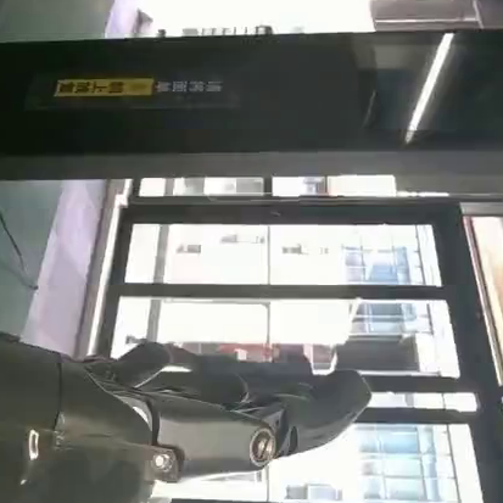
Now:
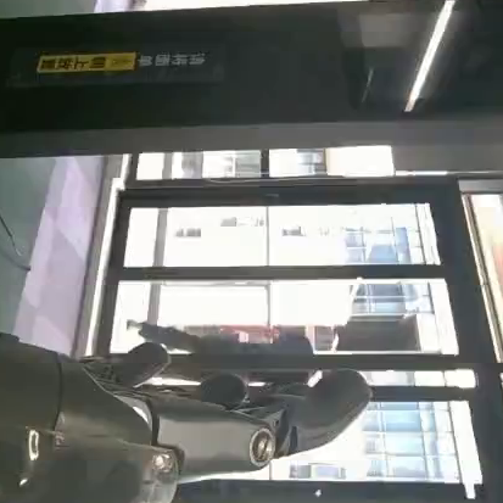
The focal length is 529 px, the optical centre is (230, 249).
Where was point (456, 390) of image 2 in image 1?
[455, 413]
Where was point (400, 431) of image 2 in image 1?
[397, 453]
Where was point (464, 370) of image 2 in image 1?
[464, 393]
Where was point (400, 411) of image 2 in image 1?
[397, 432]
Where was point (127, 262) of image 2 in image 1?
[128, 278]
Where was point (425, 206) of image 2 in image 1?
[427, 227]
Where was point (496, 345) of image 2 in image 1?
[497, 367]
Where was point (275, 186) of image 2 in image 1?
[277, 205]
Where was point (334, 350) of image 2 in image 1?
[332, 369]
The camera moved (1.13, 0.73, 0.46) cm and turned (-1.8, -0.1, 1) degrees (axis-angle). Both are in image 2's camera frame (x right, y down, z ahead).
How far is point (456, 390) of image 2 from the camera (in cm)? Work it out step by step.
Same point in image 1: (455, 413)
Lens distortion: small
Corrected for the turn = (455, 413) rotated by (1.8, 0.1, -1) degrees = (457, 391)
Shift in x = 457 - 456 = 1 px, too small to triangulate
Depth by eye ≈ 244.2 cm
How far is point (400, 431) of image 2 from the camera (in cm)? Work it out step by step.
Same point in image 1: (397, 453)
Lens distortion: small
Corrected for the turn = (397, 453) rotated by (1.8, 0.1, -1) degrees = (399, 431)
Shift in x = 399 - 400 = -1 px, too small to triangulate
Depth by eye ≈ 241.4 cm
